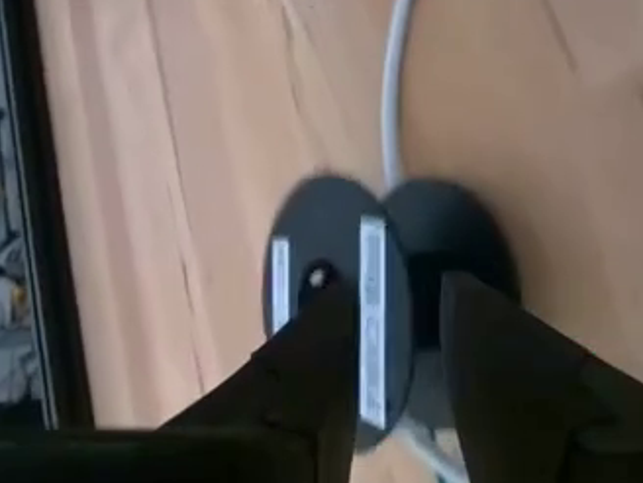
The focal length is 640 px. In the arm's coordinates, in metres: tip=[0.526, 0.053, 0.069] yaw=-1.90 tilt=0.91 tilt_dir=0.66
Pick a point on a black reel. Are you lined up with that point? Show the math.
Black reel: pixel (381, 246)
Spot straight below the gripper: (585, 289)
Error right in the image ~ -0.021 m
Error up in the image ~ 0.010 m
Image right, in the arm's axes = (cos(yaw), sin(yaw)) = (cos(-1.90), sin(-1.90)) = (-0.323, -0.946)
Image up, in the arm's axes = (-sin(yaw), cos(yaw)) = (0.946, -0.323)
Move = error right * image right + error up * image up = -0.021 * (-0.323, -0.946) + 0.010 * (0.946, -0.323) = (0.016, 0.017) m
Goal = tip + move = (0.526, 0.053) + (0.016, 0.017) = (0.542, 0.070) m
Distance to move = sqrt(0.016**2 + 0.017**2) = 0.023 m
Lined up (within 0.02 m)? 0.023 >= 0.02, so no
